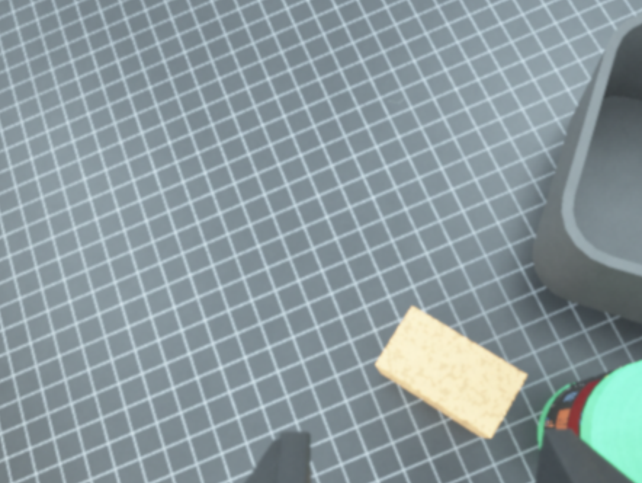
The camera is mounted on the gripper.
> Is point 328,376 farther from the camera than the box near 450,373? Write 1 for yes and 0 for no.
1
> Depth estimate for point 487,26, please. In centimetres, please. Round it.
41 centimetres
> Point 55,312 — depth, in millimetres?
397 millimetres
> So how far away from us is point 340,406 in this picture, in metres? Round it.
0.35 metres
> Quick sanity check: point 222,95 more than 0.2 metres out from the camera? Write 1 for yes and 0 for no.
1
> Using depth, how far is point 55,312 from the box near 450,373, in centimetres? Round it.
26 centimetres
